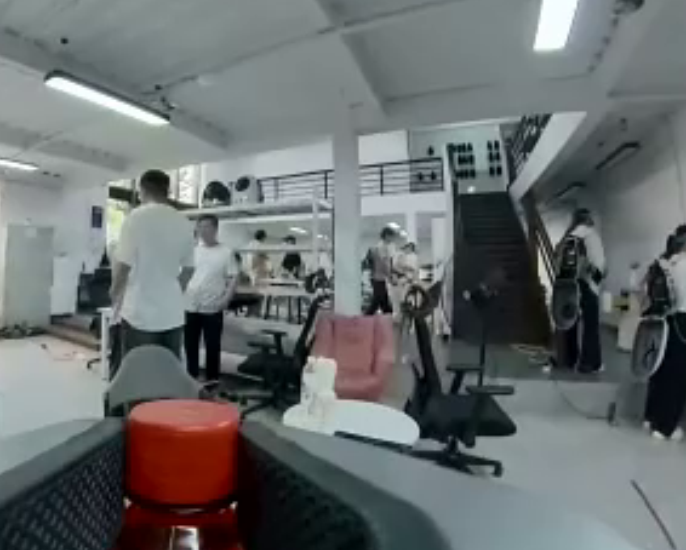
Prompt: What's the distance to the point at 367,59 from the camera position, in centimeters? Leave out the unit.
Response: 289.1

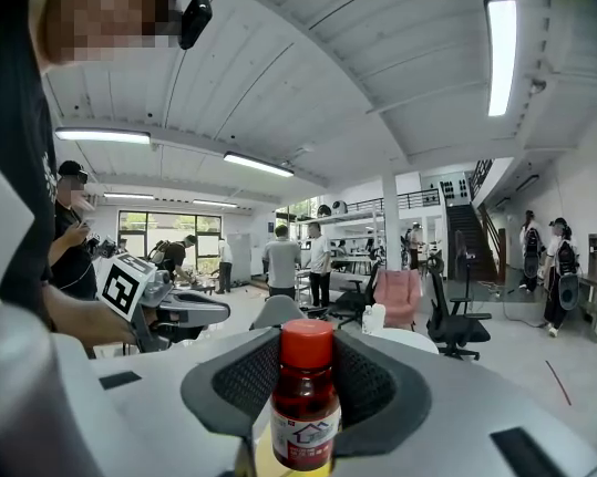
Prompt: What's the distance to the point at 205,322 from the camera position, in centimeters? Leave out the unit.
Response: 21.7

